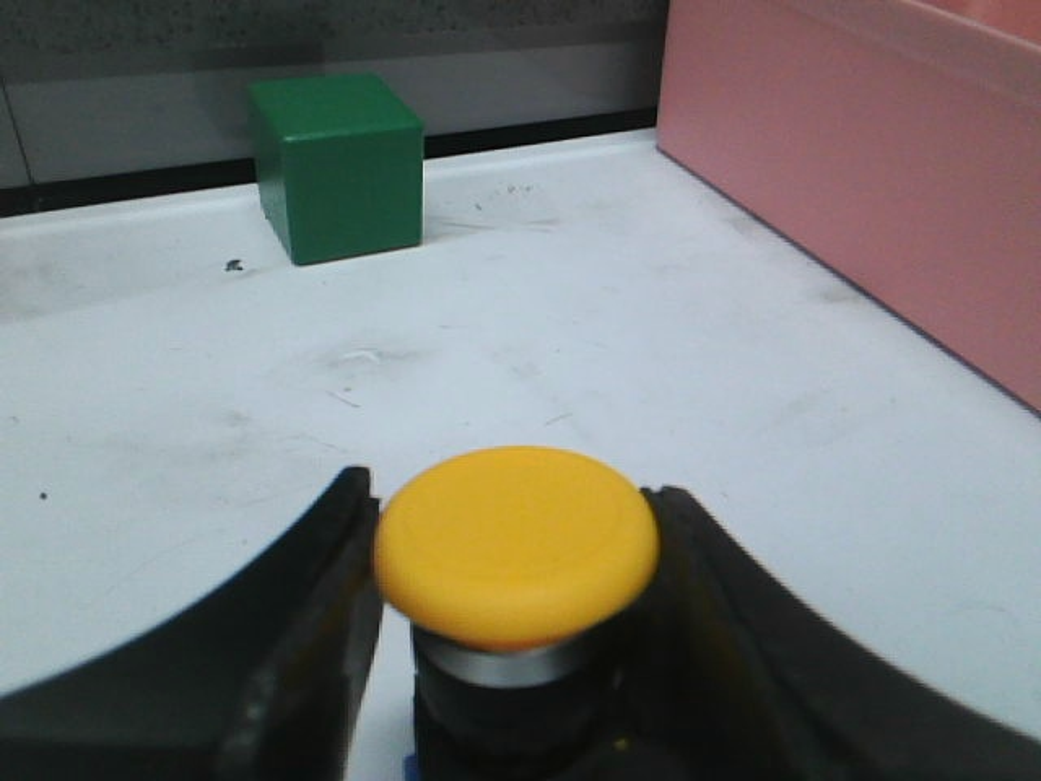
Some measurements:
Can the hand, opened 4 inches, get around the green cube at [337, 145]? Yes
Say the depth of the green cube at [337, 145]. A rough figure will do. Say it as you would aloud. Ten inches
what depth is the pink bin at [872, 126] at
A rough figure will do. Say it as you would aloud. Eleven inches
